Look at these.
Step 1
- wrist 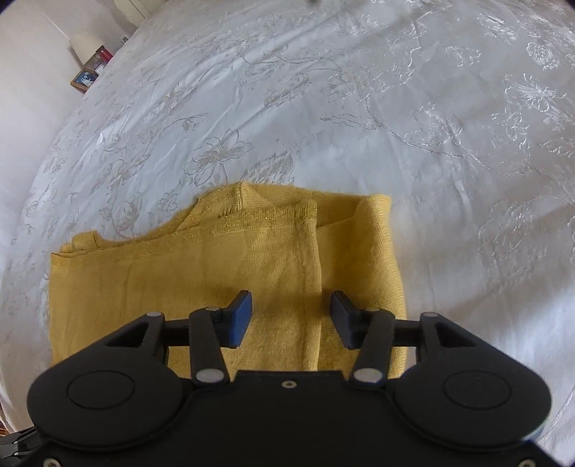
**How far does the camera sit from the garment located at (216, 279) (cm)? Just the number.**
18.7

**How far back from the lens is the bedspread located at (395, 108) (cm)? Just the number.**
19.7

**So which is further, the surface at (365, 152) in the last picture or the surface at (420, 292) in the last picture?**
surface at (365, 152) in the last picture

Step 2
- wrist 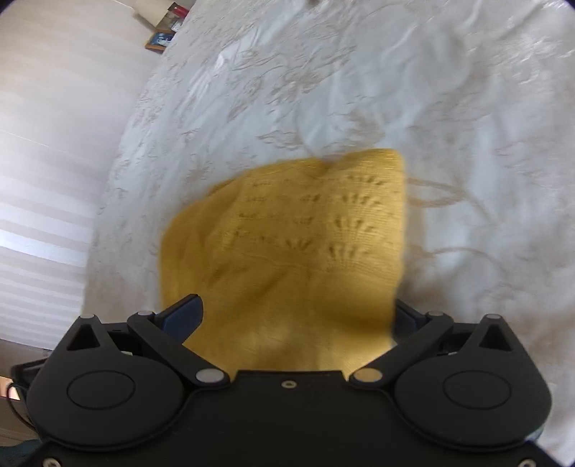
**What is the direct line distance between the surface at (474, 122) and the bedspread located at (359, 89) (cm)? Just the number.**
8.4

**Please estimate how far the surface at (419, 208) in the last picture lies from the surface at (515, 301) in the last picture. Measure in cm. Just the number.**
6.7

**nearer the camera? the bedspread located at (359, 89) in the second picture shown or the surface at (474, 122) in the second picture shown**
surface at (474, 122) in the second picture shown

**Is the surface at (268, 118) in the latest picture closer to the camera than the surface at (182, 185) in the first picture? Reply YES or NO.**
YES.

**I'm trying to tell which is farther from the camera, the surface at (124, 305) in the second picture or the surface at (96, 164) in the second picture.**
surface at (96, 164) in the second picture

